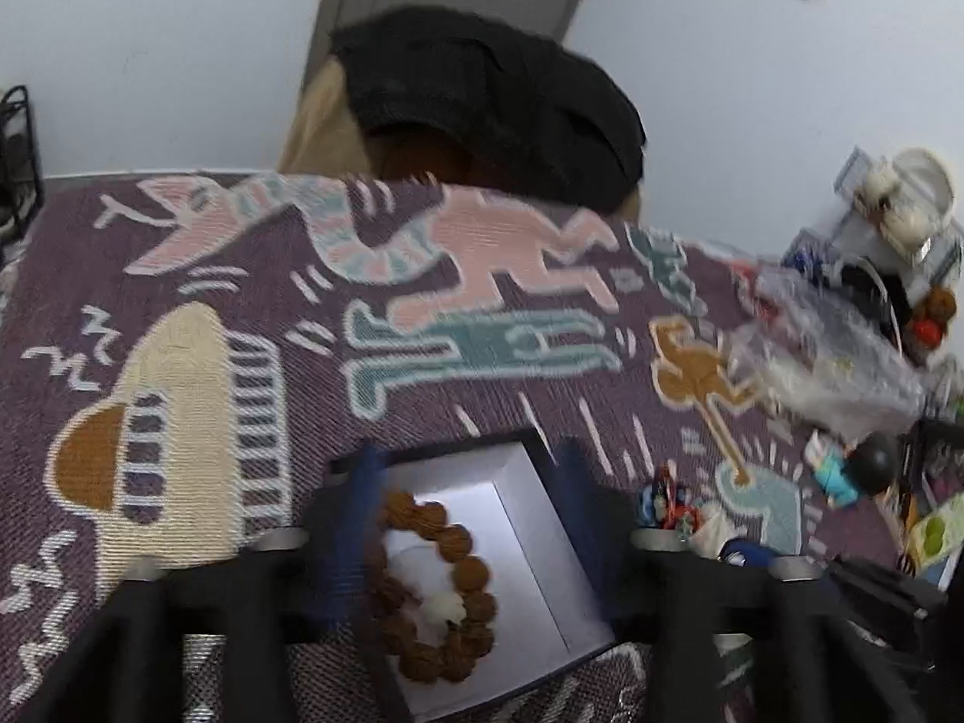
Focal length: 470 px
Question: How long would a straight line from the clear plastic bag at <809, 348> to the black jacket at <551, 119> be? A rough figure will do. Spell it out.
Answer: four hundred forty millimetres

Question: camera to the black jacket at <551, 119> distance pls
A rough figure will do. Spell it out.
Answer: five hundred ninety-five millimetres

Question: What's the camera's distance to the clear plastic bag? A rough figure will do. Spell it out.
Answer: four hundred eighteen millimetres

